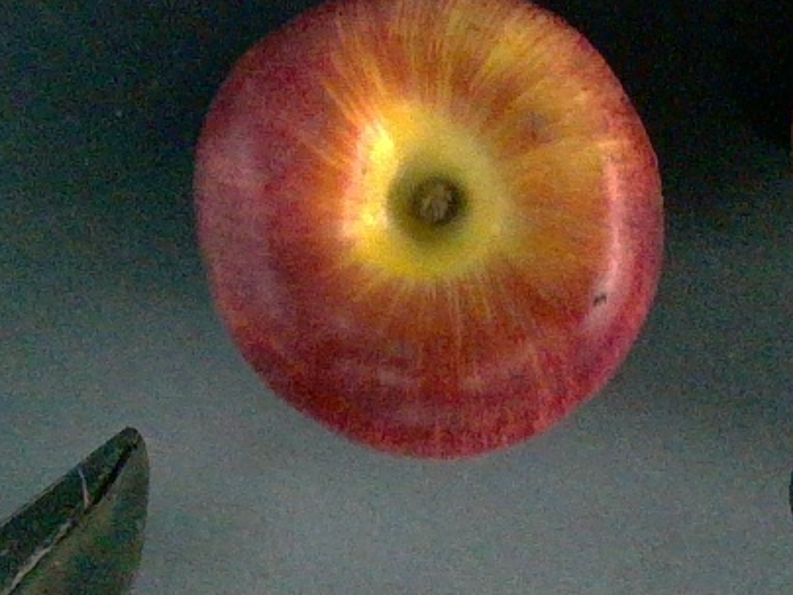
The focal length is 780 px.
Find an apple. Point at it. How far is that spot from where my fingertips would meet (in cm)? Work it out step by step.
Where the fingertips would meet: pixel (465, 464), depth ≈ 10.0 cm
Apple: pixel (428, 189), depth ≈ 11.2 cm
Forward = object depth − fingertip depth = 11.2 − 10.0 = 1.2 cm
Right of the fingertips ≈ -0.4 cm
Down from the fingertips ≈ -3.7 cm
Straight-line distance = √(forward² + right² + down²) = √(1.2² + (-0.4)² + (-3.7)²) = 3.9 cm
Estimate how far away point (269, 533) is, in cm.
18.5
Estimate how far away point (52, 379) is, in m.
0.184
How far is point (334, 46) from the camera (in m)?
0.110
